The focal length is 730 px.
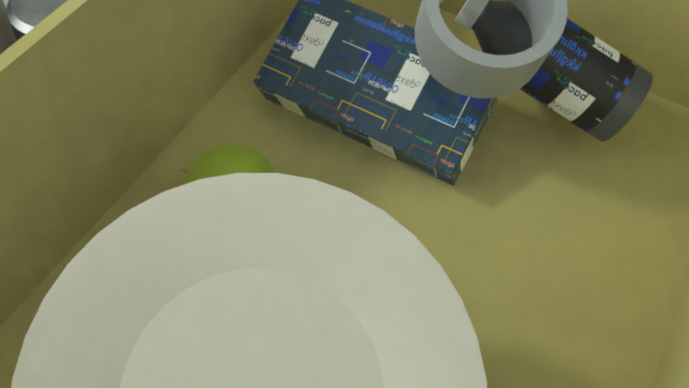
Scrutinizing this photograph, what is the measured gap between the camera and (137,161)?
1.751ft

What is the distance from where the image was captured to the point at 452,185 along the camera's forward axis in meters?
0.56

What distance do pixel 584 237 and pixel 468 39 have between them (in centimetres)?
21.6

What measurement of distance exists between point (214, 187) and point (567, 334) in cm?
26.0

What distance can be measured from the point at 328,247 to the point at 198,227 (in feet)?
0.23

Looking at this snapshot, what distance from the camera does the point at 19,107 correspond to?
15.70 inches

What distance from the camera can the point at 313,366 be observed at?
14.81 inches

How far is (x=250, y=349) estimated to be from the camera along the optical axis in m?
0.38

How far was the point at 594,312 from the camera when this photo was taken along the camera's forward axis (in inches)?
19.74

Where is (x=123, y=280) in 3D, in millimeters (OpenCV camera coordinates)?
(-115, 45, 382)

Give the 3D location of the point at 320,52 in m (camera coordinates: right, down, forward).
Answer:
(-0.018, -0.109, 0.559)

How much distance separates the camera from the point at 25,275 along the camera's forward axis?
47.2 cm

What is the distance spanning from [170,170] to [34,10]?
146 mm

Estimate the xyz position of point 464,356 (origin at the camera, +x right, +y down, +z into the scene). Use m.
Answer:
(0.060, 0.081, 0.367)

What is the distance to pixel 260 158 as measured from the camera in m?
0.49

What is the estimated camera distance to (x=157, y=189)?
1.773 feet
